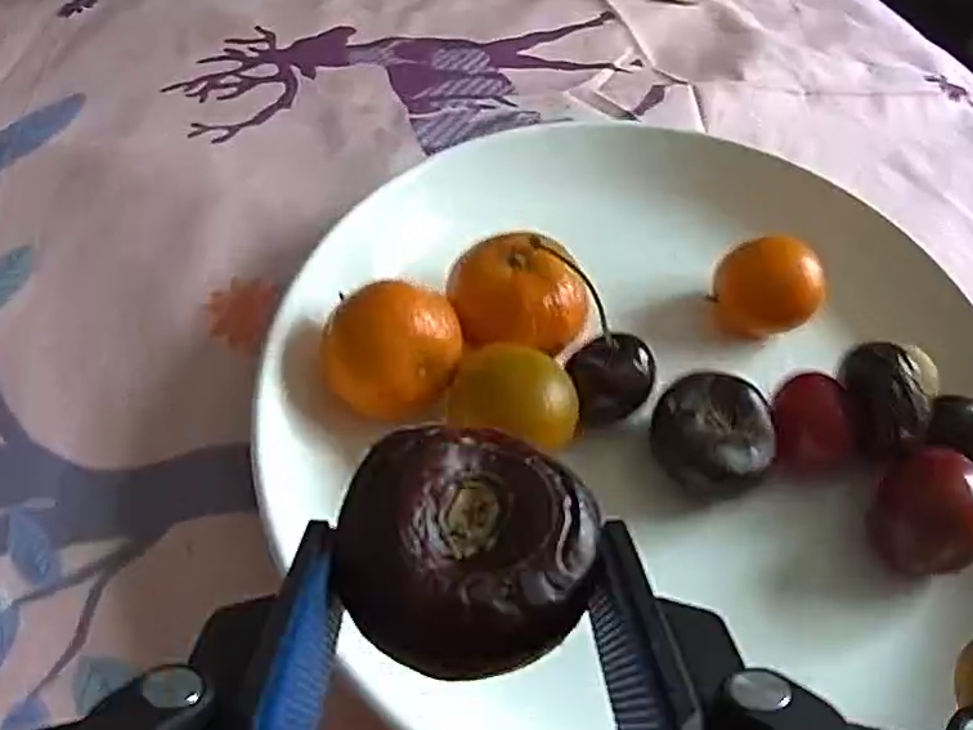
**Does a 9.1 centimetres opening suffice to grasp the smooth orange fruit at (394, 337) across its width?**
Yep.

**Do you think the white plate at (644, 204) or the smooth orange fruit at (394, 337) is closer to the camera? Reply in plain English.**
In the comparison between the white plate at (644, 204) and the smooth orange fruit at (394, 337), the closer to the camera is the smooth orange fruit.

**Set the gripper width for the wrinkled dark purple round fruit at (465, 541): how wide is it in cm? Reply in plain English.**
The width of the wrinkled dark purple round fruit at (465, 541) is 3.8 centimetres.

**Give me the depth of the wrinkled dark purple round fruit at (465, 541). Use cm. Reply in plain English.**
Seen from the camera, the wrinkled dark purple round fruit at (465, 541) lies at a depth of 11.0 centimetres.

